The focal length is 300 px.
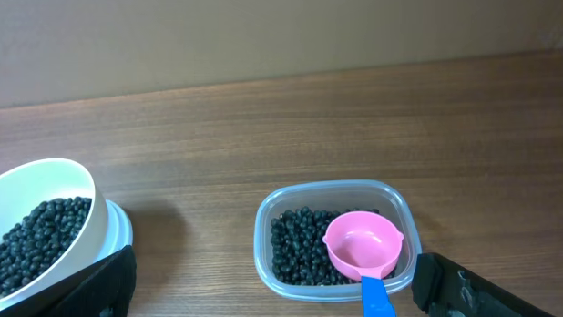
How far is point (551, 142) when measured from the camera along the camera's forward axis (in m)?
0.420

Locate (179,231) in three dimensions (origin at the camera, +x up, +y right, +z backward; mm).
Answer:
(-98, -137, -392)

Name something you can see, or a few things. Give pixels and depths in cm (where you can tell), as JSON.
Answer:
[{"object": "clear tub", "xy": [337, 188]}, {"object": "pink scoop", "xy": [362, 245], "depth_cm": 32.1}]

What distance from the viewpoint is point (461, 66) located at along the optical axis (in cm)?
53.6

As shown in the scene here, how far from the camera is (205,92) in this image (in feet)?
1.846

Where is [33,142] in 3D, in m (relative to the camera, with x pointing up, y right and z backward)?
(0.029, -0.450, -0.526)

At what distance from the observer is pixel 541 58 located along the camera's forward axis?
52.7 cm

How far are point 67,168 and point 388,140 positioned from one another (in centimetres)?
43.6

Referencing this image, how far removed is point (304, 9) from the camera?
0.471m

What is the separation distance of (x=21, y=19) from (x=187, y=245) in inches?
17.82

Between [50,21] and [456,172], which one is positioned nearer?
[456,172]

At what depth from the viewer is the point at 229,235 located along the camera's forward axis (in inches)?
15.07

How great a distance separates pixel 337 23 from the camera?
0.492 metres

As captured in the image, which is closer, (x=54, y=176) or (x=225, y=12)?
(x=54, y=176)

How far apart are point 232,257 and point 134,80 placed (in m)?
0.406

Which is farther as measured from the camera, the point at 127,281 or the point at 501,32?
the point at 501,32

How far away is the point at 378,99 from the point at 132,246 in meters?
0.439

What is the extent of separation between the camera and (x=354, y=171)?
0.423 meters
